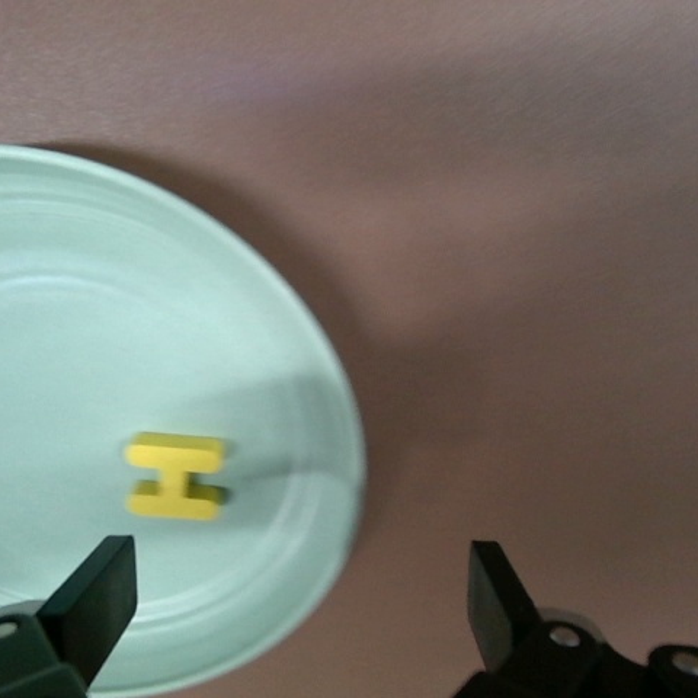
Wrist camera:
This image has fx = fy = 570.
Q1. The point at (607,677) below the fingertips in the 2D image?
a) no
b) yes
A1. b

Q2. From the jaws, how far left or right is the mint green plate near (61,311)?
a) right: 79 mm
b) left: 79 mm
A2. b

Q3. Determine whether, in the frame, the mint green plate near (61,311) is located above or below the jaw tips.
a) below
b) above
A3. b

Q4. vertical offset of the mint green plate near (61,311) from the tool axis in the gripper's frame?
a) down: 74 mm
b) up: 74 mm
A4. b

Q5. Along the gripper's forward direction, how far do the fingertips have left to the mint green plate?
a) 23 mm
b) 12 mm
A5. a

